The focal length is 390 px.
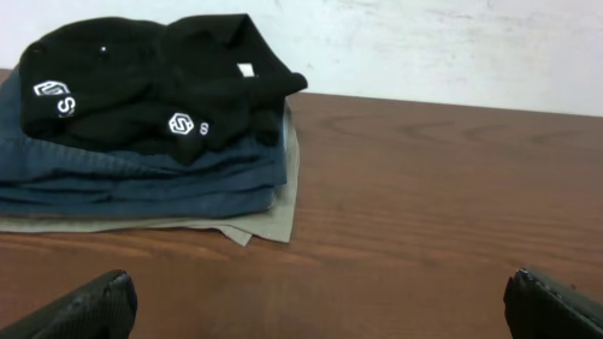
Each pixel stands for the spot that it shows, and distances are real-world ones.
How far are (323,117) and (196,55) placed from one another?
22.4cm

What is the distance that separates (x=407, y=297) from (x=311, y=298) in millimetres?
75

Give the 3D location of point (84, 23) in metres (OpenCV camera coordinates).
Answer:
(-0.201, -0.136, 0.367)

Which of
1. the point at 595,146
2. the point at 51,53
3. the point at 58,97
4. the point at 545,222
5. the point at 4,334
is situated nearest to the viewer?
the point at 4,334

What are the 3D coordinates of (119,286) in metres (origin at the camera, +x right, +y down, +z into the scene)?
(-0.041, 0.027, 0.092)

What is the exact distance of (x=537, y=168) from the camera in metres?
0.476

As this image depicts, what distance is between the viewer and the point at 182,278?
30.4 centimetres

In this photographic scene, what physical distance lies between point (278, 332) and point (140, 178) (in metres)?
0.160

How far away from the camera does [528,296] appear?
0.279 feet

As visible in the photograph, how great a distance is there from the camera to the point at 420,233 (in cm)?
36.3

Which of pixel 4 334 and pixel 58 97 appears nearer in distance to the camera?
pixel 4 334

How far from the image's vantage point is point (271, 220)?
13.69 inches

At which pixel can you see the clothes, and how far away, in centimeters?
(153,79), 32.1 centimeters

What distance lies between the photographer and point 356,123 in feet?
1.757

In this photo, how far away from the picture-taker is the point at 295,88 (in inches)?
15.41

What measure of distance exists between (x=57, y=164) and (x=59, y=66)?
85 millimetres

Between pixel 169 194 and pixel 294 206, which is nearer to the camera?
pixel 169 194

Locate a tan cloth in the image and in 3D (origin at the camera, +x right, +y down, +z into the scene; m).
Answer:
(261, 218), at (-0.034, 0.042, 0.345)

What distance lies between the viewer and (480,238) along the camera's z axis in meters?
0.362
